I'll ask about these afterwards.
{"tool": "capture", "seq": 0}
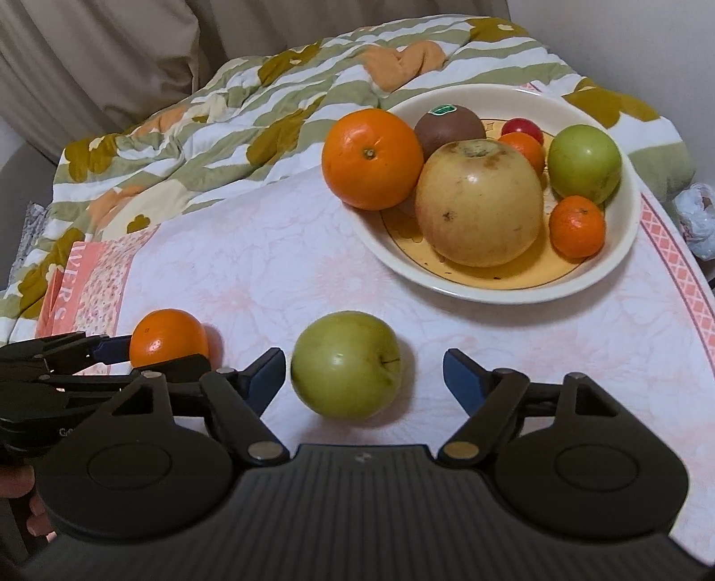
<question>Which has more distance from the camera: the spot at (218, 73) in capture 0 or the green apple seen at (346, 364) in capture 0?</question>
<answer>It's the spot at (218, 73) in capture 0.</answer>
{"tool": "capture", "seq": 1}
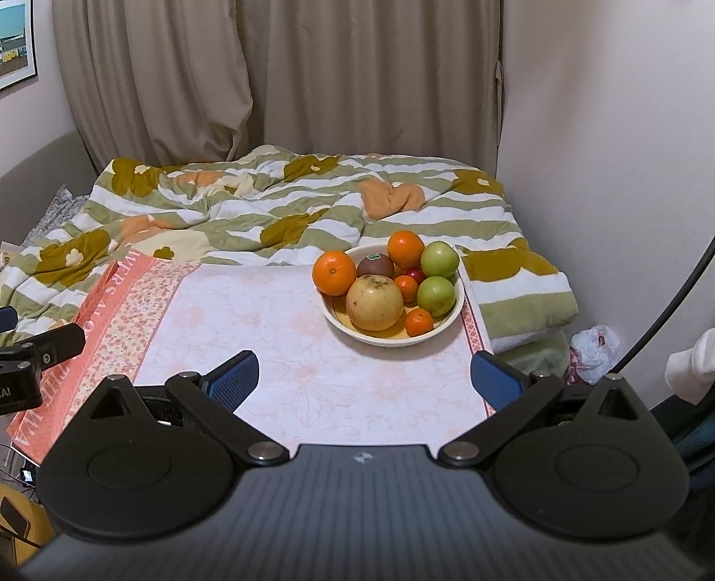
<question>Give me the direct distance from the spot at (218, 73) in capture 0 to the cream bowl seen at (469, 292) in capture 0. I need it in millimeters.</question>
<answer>I get 1267 millimetres.</answer>
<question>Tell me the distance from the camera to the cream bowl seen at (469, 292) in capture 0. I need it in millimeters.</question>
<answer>The camera is 151 millimetres from the cream bowl seen at (469, 292) in capture 0.</answer>
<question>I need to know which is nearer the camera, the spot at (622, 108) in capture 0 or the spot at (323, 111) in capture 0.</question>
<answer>The spot at (622, 108) in capture 0 sits closer.</answer>
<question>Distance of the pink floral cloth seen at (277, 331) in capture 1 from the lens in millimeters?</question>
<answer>The camera is 438 millimetres from the pink floral cloth seen at (277, 331) in capture 1.</answer>
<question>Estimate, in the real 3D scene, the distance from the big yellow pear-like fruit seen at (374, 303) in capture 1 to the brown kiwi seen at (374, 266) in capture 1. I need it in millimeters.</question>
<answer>Roughly 87 millimetres.</answer>
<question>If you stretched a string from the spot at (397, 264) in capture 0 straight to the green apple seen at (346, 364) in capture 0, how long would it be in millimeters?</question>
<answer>Approximately 58 millimetres.</answer>
